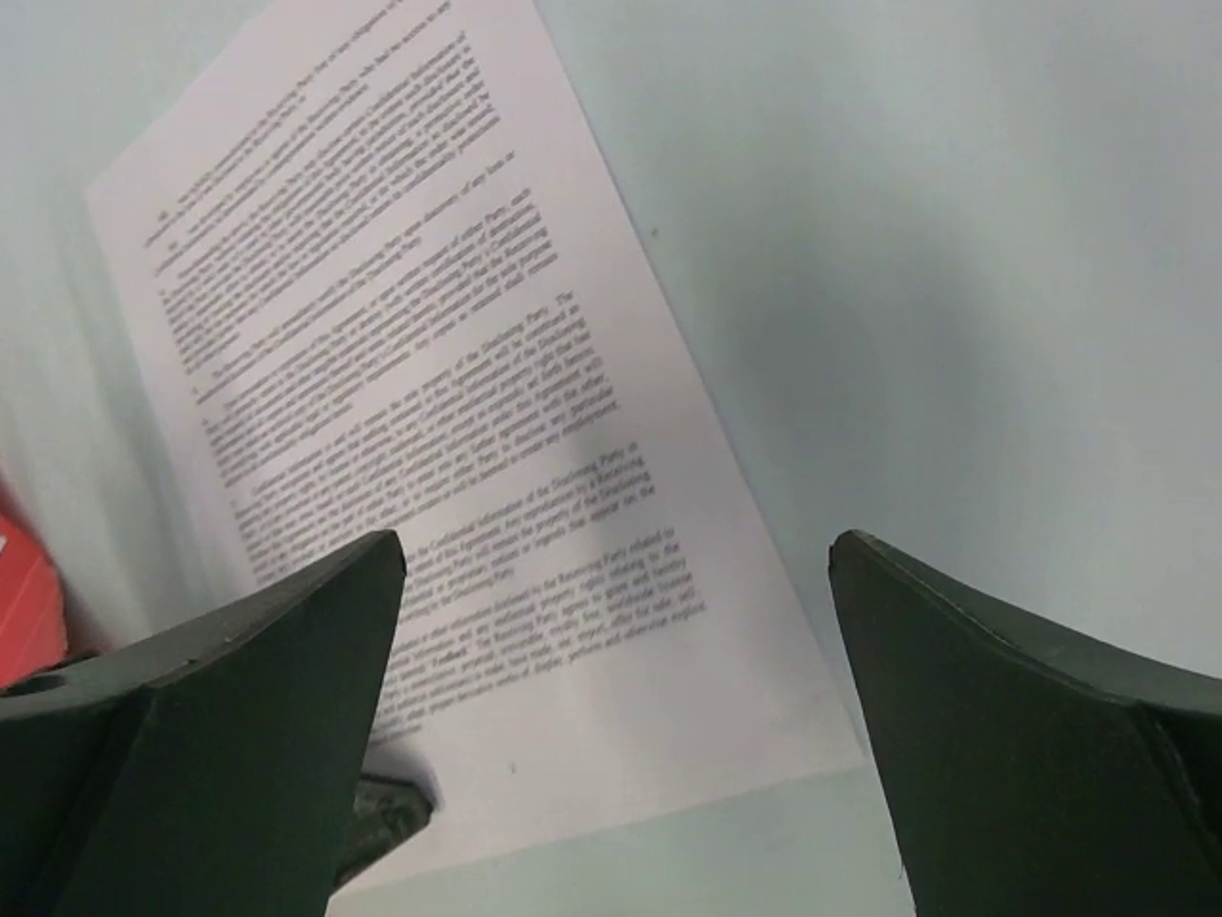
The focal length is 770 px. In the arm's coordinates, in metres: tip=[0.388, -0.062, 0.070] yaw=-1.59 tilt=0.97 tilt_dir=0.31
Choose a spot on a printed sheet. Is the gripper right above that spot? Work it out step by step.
Printed sheet: pixel (421, 384)
Going straight down, the gripper lands at: (716, 501)
Gap right in the image ≈ -0.104 m
Gap up in the image ≈ 0.037 m
Image right, in the arm's axes = (cos(yaw), sin(yaw)) = (cos(-1.59), sin(-1.59)) = (-0.019, -1.000)
Image up, in the arm's axes = (-sin(yaw), cos(yaw)) = (1.000, -0.019)
Move = gap right × image right + gap up × image up = -0.104 × (-0.019, -1.000) + 0.037 × (1.000, -0.019) = (0.039, 0.103) m
Goal = tip + move = (0.388, -0.062) + (0.039, 0.103) = (0.427, 0.041) m
Length of the move = √(0.039² + 0.103²) = 0.110 m
Lined up (within 0.02 m)? 0.110 ≥ 0.02, so no
